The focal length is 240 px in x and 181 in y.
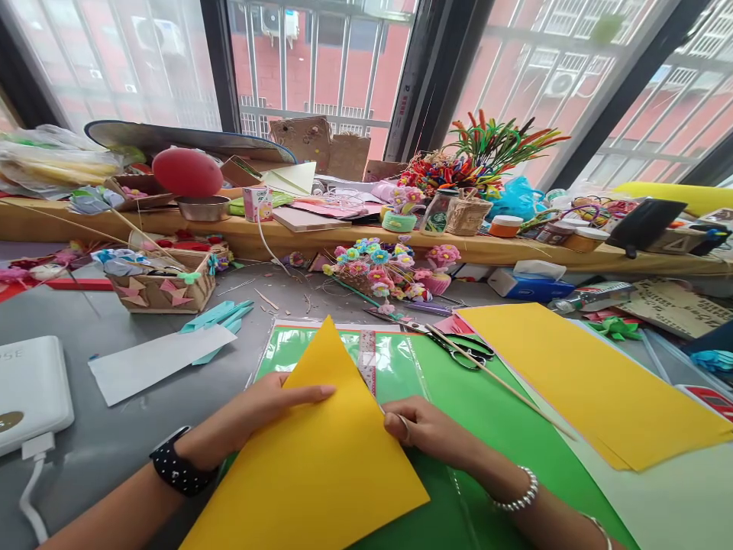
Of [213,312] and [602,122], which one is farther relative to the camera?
[602,122]

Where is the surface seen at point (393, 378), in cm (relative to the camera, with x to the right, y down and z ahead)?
(3.4, 18.1, 32.6)

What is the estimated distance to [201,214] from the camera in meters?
0.450

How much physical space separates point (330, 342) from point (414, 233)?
0.387 metres

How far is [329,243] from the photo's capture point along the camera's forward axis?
0.527 metres

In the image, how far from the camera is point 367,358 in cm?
35.0

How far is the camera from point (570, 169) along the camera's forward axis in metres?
1.032

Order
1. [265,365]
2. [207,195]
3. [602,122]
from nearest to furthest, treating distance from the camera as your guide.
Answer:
[265,365] → [207,195] → [602,122]

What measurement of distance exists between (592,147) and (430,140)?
0.609 meters

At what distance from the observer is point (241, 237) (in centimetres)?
54.4

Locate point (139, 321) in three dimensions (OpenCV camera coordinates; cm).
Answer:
(-34.0, 9.2, 33.8)

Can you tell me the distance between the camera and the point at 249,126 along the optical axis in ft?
2.977

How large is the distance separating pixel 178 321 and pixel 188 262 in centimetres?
13.5

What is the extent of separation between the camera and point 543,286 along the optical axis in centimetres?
58.6

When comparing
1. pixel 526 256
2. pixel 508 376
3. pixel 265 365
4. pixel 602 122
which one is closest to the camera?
pixel 265 365

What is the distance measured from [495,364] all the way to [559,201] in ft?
3.195

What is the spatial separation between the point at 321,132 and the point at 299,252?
0.731 m

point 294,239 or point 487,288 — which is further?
point 487,288

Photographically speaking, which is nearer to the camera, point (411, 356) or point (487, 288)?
point (411, 356)

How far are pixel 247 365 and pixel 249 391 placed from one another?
0.346 feet

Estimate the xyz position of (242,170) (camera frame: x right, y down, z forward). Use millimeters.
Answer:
(-315, -353, 580)

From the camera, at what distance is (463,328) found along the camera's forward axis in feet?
1.491

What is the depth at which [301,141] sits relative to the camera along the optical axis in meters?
0.902
